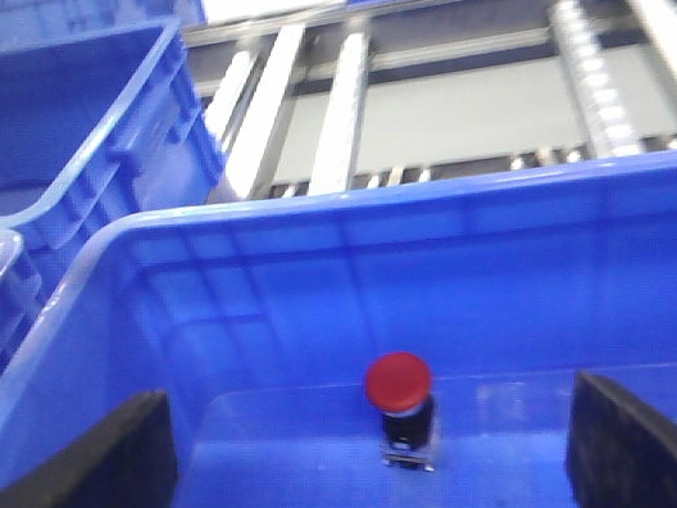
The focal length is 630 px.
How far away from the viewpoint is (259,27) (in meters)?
0.958

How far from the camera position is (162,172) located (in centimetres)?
55.8

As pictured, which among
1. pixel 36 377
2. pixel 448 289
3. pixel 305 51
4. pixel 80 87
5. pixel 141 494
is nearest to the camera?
pixel 141 494

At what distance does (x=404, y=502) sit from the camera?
0.371m

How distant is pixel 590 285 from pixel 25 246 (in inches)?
13.05

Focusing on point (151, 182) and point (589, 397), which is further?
point (151, 182)

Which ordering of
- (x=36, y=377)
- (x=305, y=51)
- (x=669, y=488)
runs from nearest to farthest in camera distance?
(x=669, y=488) → (x=36, y=377) → (x=305, y=51)

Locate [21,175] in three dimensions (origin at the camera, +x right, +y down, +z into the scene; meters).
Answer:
(-0.369, -0.092, 0.757)

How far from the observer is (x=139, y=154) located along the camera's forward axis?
0.498m

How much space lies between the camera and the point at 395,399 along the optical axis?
0.336 m

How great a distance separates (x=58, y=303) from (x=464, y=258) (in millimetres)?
213

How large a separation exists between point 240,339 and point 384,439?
11.4cm

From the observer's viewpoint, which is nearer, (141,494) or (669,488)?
(669,488)

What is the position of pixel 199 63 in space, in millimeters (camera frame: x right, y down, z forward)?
(-212, -290, 976)

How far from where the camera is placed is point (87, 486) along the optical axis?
0.282 feet

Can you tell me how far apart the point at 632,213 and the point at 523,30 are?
64.9 centimetres

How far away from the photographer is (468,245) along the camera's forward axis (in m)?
0.340

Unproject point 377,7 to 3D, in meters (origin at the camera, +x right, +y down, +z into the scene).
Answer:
(0.056, -0.353, 0.905)

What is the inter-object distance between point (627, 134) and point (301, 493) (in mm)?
431

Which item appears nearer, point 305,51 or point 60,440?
point 60,440

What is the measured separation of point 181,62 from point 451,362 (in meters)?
0.385

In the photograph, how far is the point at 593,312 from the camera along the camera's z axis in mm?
365

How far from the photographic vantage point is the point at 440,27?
2.941ft
